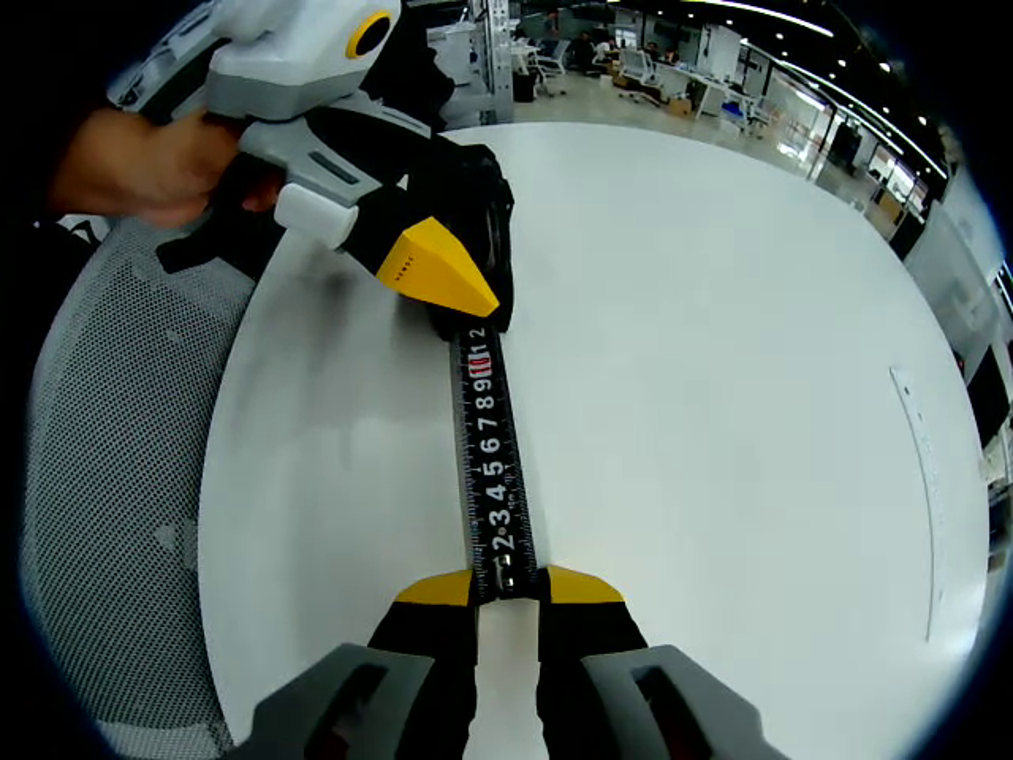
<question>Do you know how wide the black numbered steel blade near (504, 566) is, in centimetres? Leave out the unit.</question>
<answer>2.3</answer>
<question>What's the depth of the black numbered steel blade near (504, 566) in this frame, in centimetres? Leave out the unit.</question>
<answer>10.6</answer>
